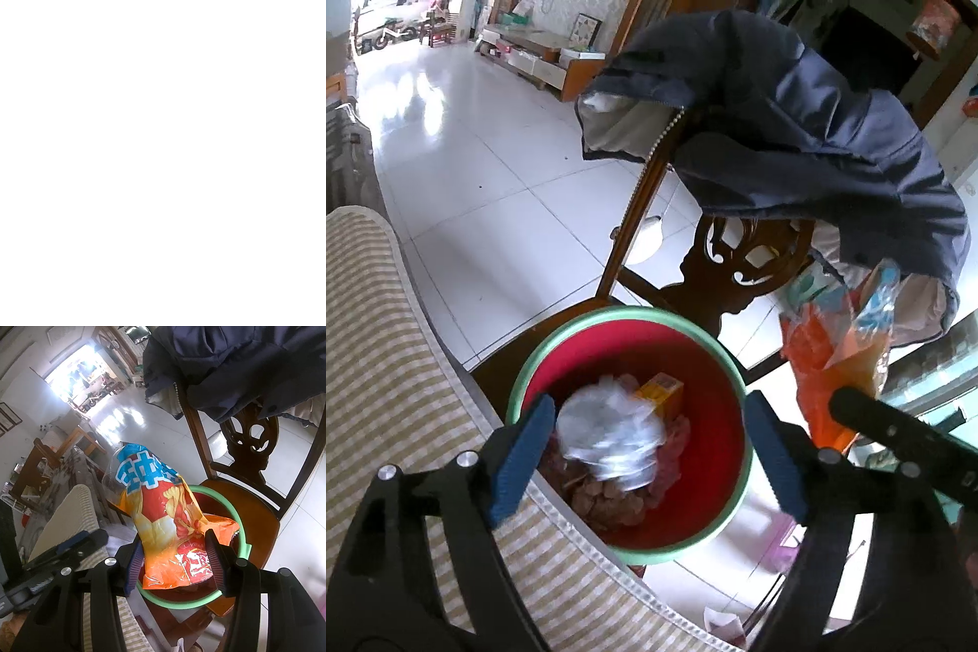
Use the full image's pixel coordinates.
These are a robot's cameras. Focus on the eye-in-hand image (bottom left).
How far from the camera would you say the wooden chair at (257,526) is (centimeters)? ~44.1 cm
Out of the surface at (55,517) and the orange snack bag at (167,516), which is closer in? the orange snack bag at (167,516)
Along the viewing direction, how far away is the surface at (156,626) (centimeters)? ~17.3 cm
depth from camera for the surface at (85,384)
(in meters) ~3.767 m
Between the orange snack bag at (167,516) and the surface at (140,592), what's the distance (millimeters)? ~223 mm
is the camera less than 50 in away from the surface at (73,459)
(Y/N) Y
